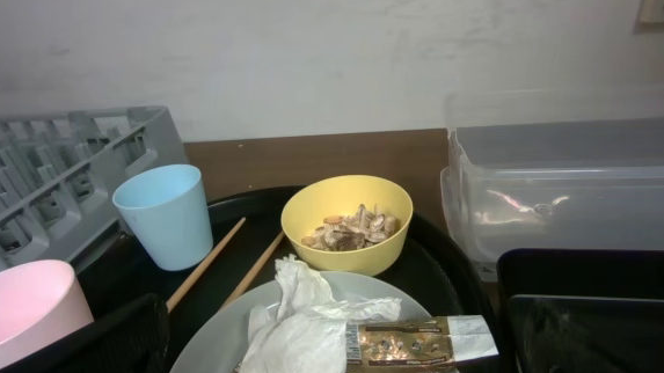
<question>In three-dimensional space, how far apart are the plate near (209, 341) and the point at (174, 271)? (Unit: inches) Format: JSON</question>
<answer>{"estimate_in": 4.7}</answer>
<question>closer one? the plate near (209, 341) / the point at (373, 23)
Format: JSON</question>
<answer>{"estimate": "plate near (209, 341)"}</answer>
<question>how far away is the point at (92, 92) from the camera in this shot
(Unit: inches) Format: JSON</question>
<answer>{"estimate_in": 25.4}</answer>
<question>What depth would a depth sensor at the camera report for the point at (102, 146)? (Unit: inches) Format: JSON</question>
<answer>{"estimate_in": 22.4}</answer>
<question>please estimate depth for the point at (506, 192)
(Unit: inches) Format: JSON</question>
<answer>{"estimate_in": 10.7}</answer>
